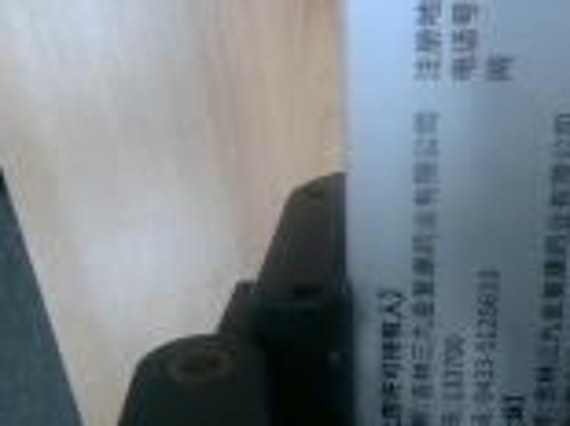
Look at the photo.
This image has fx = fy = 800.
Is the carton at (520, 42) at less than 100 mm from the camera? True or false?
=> True
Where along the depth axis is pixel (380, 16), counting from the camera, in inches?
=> 2.7 in
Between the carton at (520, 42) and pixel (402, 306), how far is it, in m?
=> 0.027 m
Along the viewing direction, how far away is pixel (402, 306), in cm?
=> 7.7 cm
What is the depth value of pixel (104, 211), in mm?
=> 322 mm
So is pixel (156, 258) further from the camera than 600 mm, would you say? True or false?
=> False
